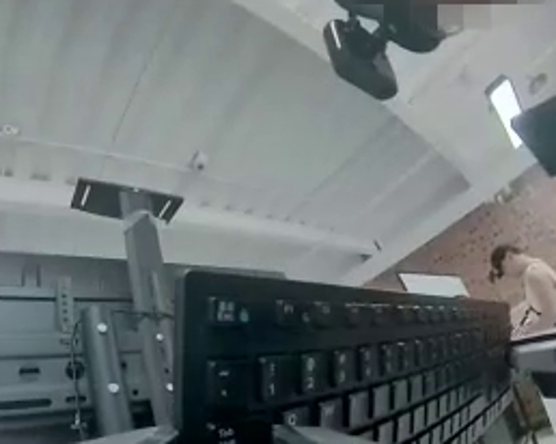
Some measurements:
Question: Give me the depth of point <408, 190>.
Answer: 3.57 m.

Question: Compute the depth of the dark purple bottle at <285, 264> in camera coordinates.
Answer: No dark purple bottle in this image.

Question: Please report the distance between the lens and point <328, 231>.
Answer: 3.69 m.

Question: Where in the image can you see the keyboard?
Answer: <352, 352>

